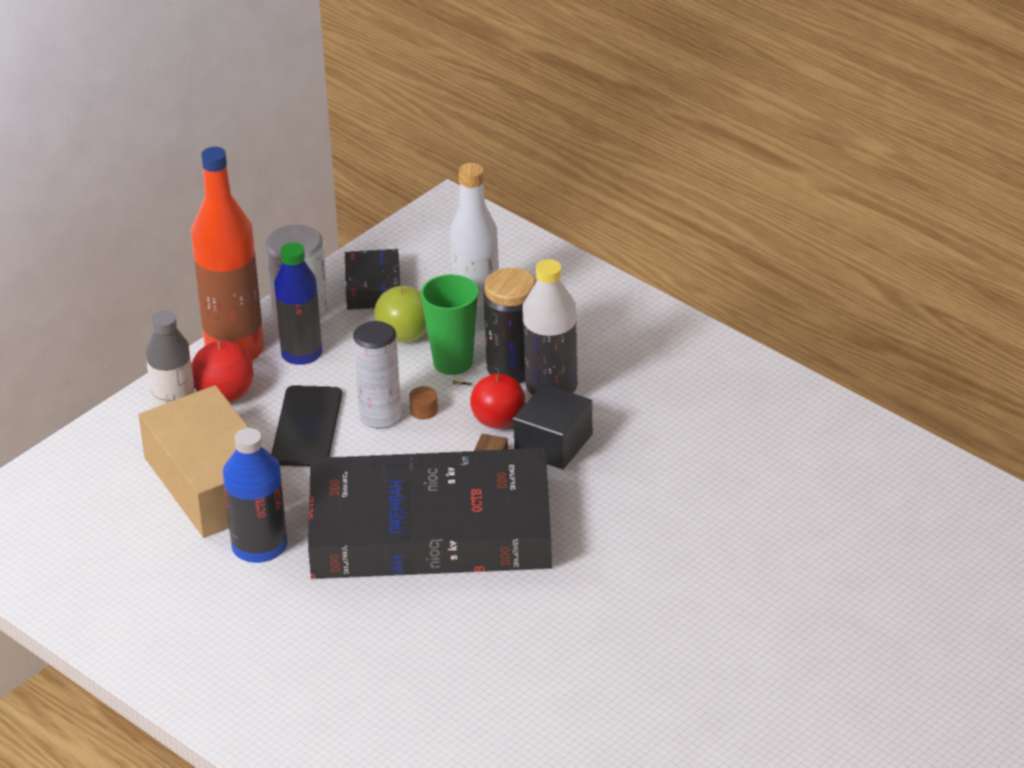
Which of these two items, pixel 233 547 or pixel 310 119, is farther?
pixel 310 119

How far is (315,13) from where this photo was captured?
4368 mm

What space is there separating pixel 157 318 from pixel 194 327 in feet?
1.915

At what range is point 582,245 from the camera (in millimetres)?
5261

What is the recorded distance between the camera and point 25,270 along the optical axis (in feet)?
13.613

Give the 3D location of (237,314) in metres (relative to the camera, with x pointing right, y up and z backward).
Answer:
(-0.343, 0.087, -3.991)

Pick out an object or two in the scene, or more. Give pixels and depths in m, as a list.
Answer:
- bottle [254,500]: 3.692 m

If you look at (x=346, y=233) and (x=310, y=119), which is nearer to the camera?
(x=310, y=119)

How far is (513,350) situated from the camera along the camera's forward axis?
3.954 metres

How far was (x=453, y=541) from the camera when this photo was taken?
369.9cm

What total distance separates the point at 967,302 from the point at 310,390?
1.501 meters

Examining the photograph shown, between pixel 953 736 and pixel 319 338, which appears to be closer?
pixel 953 736

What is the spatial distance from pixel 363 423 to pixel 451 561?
11.57 inches

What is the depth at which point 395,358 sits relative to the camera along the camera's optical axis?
3881 mm

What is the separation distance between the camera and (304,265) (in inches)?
156.05

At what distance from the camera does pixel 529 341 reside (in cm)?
390.2

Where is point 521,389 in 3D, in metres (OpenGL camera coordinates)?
(0.012, -0.007, -3.911)

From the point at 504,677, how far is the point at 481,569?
177 mm
